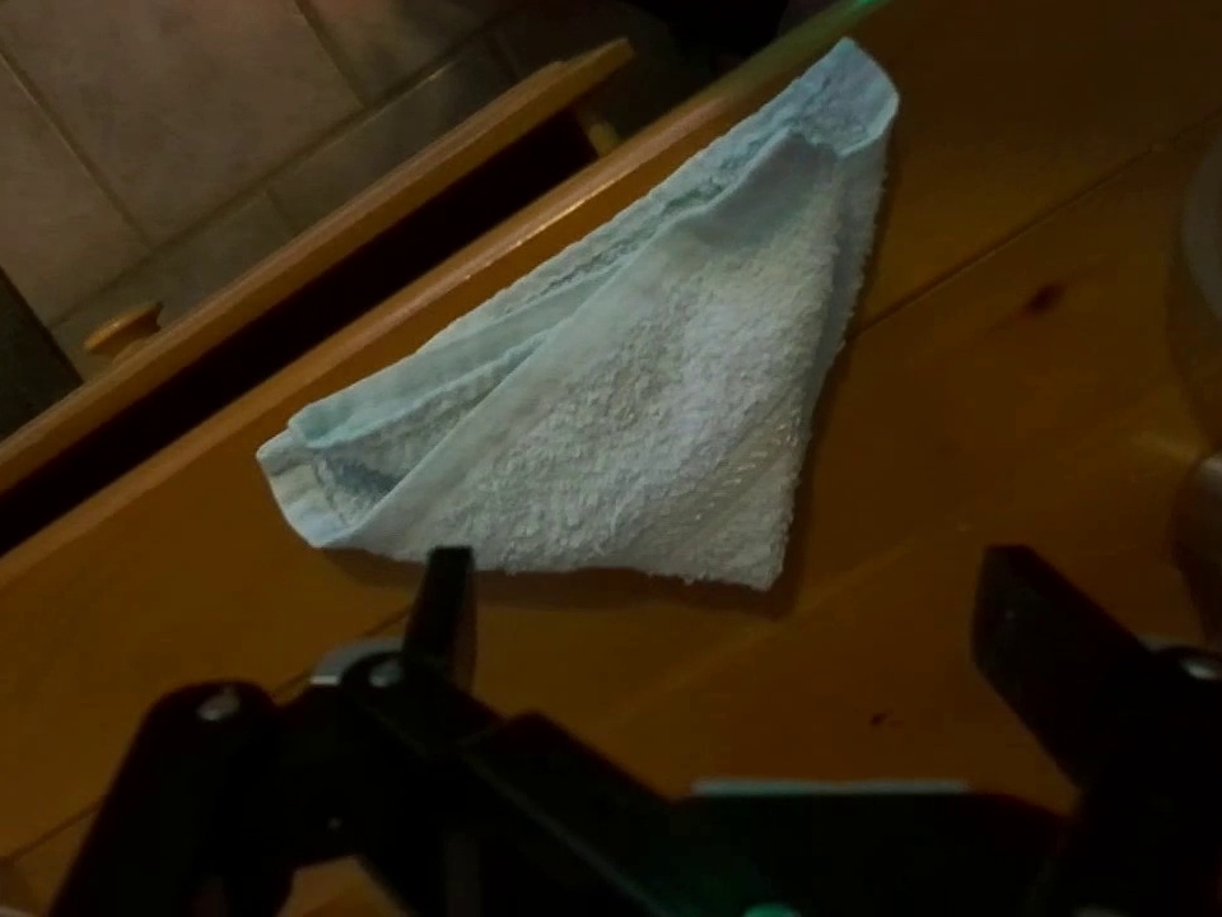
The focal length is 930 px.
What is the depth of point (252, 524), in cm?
30.5
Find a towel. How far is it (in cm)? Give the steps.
Pixel: (578, 437)
Edge pixels: (558, 255), (776, 576)
Size in pixels = √((776 − 558)² + (576 − 255)²) = 388 px
Actual size ≈ 13.1 cm
Depth = focal length × actual size ÷ size in pixels = 930 × 13.1 ÷ 388 = 31.4 cm
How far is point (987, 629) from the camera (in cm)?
15.6
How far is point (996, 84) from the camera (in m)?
0.283
